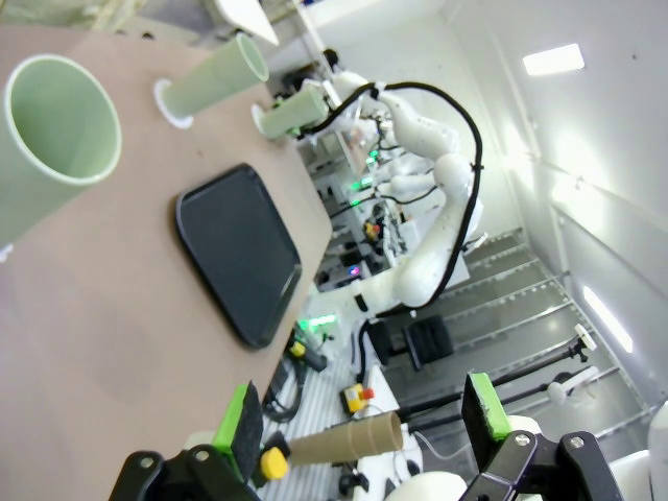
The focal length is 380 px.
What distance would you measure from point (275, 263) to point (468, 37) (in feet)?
13.940

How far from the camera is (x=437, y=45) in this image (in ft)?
13.913

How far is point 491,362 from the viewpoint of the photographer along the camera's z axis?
3346 millimetres

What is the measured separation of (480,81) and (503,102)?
1.965 ft

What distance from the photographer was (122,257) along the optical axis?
1.233 ft

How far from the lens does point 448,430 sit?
9.492 feet

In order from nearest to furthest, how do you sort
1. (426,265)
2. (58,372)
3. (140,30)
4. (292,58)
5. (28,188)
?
(28,188), (58,372), (426,265), (140,30), (292,58)

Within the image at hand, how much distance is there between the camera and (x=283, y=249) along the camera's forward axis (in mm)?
793

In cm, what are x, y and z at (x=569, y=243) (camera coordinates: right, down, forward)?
(224.6, -11.7, 316.0)

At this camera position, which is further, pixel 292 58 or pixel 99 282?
pixel 292 58

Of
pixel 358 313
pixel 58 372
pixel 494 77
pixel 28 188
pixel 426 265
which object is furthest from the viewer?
pixel 494 77

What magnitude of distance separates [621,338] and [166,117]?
3313 mm

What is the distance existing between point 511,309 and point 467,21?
10.513 ft

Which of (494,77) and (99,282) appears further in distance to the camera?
(494,77)

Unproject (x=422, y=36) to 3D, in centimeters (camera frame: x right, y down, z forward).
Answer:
(113.4, -281.1, 423.5)

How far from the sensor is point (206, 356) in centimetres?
45.1

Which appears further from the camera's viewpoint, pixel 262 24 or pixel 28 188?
pixel 262 24

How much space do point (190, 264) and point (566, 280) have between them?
3905 millimetres

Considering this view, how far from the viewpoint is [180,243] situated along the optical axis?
484 millimetres

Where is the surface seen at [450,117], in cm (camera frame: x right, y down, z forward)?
(149.2, -176.9, 450.6)

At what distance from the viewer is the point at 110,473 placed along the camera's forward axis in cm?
25.5

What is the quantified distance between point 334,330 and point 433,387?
2719 millimetres

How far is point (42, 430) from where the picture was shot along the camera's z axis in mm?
214
